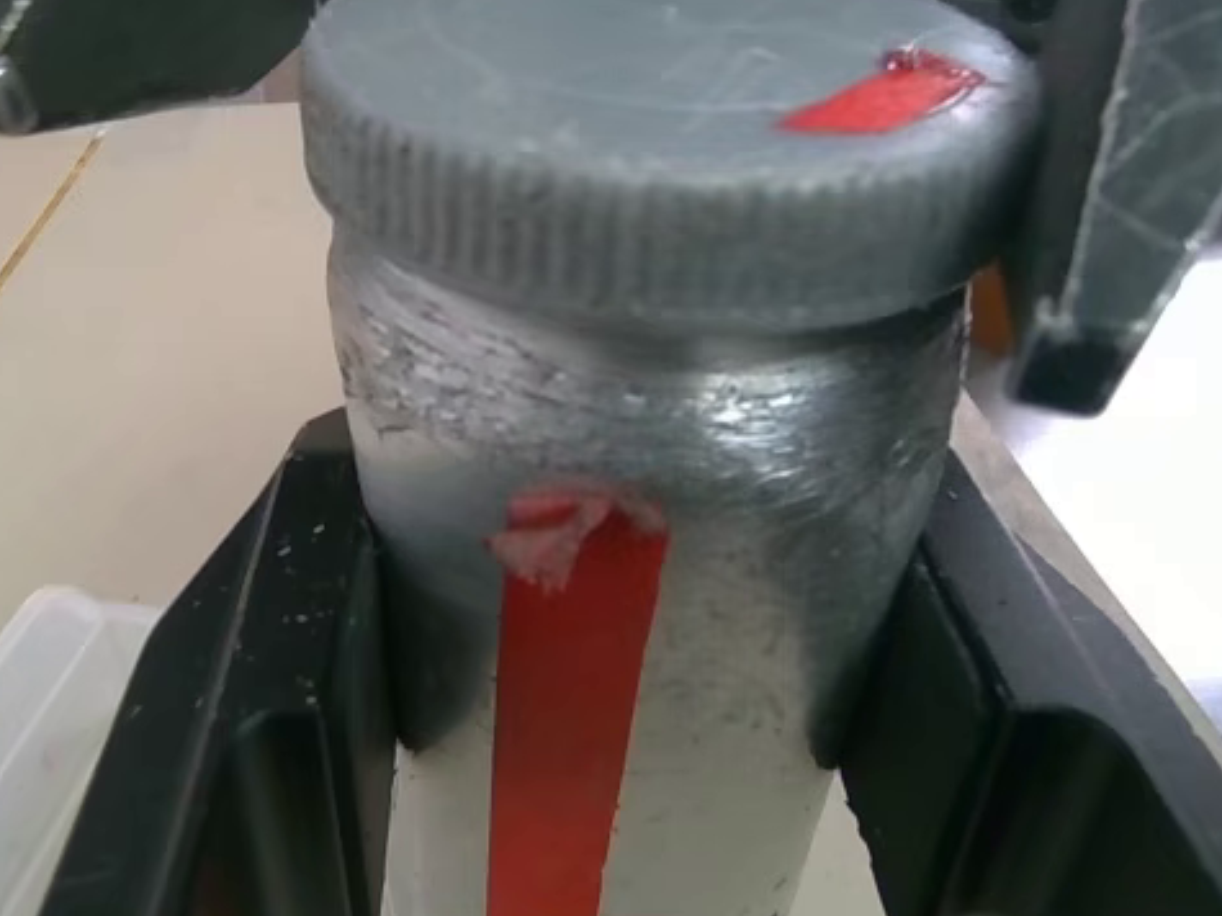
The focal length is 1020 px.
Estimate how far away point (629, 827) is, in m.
0.07
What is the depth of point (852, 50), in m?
0.06
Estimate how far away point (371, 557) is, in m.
0.07
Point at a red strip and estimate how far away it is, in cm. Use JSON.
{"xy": [580, 551], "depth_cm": 6.0}
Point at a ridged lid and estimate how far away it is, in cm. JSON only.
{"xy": [608, 127], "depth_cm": 5.3}
